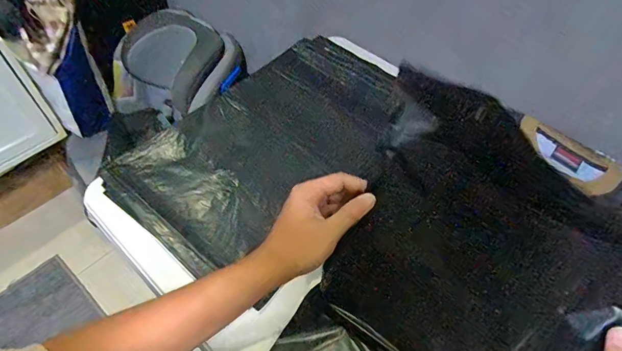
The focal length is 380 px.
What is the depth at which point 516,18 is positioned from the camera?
23.31 inches

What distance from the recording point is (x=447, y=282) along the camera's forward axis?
442mm

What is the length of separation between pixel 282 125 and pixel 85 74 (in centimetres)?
82.0

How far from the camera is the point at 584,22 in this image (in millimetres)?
569

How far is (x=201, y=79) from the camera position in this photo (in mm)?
1094

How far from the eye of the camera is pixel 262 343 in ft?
1.47

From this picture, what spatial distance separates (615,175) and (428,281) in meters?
0.33

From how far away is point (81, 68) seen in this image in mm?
1090

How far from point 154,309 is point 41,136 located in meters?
1.03

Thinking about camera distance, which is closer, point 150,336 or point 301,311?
point 150,336

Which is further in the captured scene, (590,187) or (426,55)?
(426,55)

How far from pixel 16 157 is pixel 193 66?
1.928ft

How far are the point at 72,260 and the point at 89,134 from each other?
42.2cm

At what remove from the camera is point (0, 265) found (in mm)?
1295

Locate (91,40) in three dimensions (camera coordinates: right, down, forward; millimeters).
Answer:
(-604, -372, 1049)

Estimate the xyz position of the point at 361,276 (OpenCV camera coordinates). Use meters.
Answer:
(0.062, 0.123, 0.468)

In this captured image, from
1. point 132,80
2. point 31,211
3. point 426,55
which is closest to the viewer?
point 426,55

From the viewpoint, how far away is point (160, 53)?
1243 mm

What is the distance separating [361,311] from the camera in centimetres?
45.8

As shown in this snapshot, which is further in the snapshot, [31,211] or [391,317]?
[31,211]

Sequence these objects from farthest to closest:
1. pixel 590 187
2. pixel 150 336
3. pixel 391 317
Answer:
pixel 590 187, pixel 391 317, pixel 150 336

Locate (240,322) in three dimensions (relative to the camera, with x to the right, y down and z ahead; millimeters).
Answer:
(-85, 175, 457)

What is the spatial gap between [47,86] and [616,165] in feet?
4.27
